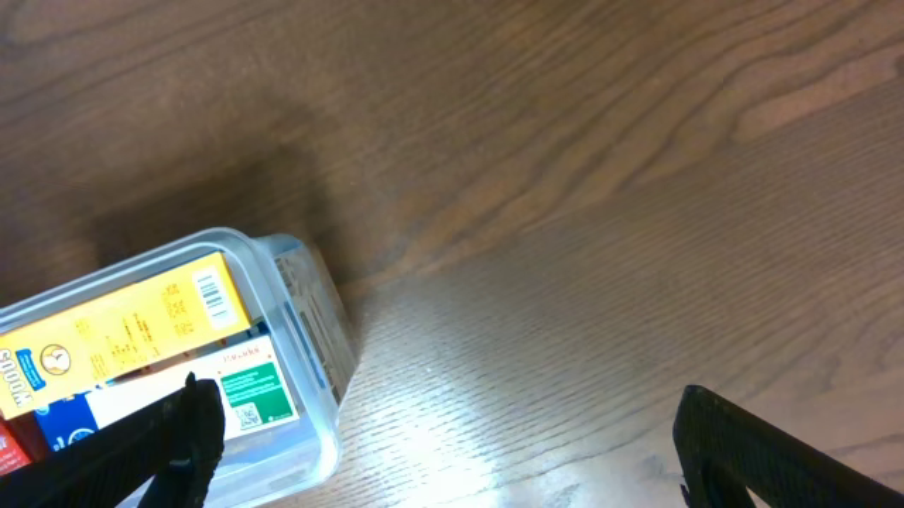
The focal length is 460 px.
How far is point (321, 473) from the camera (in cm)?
22.2
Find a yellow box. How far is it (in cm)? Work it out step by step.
Pixel: (177, 311)
Opposite edges: (98, 298), (126, 371)
Size in pixels = √((126 − 98)² + (371 − 298)²) = 78 px
Real size ≈ 3.8 cm
Depth = focal length × real size / size in pixels = 460 × 3.8 / 78 = 22.4 cm
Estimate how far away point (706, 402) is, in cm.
8.5
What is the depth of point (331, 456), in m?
0.225
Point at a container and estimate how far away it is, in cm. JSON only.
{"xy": [280, 459], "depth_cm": 25.8}
